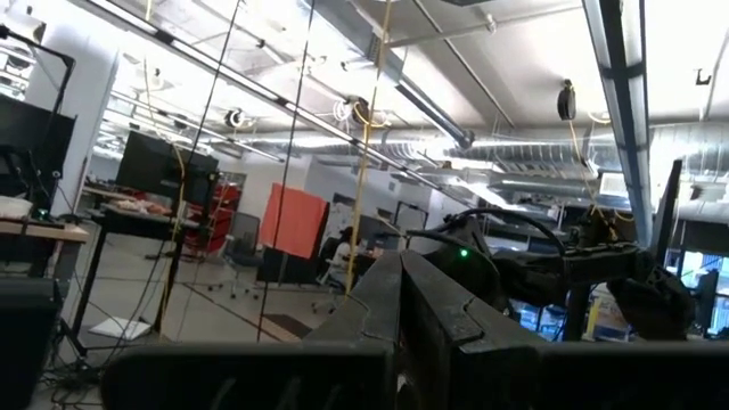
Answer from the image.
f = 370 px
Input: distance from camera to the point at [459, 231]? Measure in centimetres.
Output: 36.7 cm
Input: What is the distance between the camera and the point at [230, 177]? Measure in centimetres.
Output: 500.2 cm
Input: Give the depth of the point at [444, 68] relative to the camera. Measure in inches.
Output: 138.9 in
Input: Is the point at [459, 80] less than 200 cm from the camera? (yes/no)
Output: no
